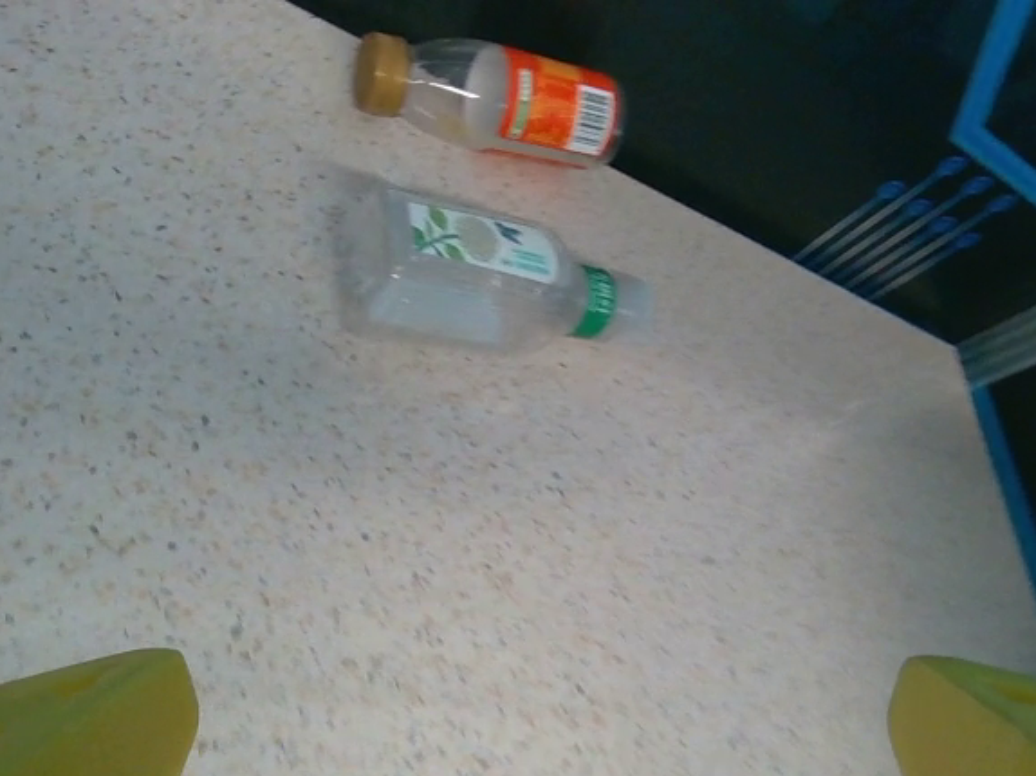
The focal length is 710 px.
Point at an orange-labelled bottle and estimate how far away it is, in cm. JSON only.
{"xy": [497, 100], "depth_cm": 38.8}
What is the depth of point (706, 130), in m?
0.500
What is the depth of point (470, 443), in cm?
34.5
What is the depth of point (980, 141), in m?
0.513
